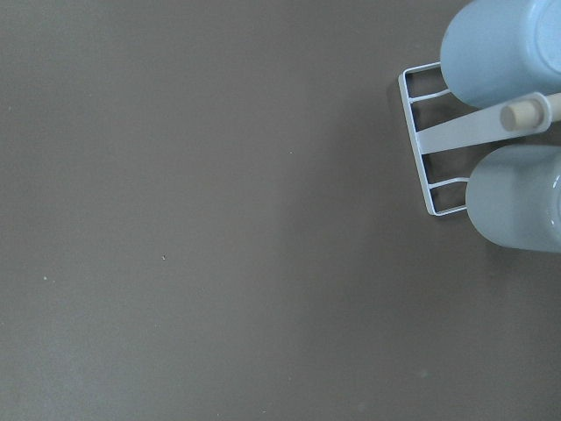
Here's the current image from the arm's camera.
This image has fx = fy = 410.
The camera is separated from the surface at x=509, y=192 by 26.1 cm.
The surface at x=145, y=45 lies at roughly 36.1 cm from the camera.
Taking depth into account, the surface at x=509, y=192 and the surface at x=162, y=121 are 28.2 cm apart.
